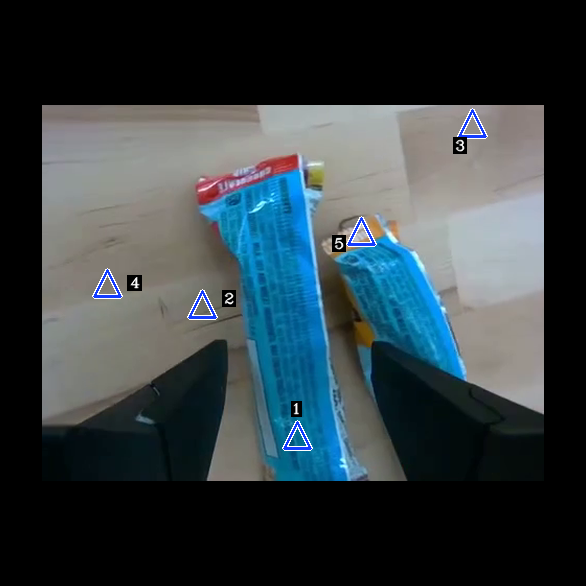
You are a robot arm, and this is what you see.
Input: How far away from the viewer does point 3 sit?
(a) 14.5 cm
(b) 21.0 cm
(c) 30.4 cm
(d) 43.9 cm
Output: a
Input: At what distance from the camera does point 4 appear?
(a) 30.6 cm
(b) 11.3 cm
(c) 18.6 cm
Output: b
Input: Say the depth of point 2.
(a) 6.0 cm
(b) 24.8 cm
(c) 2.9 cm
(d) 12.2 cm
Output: d
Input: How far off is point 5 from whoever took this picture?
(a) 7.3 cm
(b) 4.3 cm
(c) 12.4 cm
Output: c
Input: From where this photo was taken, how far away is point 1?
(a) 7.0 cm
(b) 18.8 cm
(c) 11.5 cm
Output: c
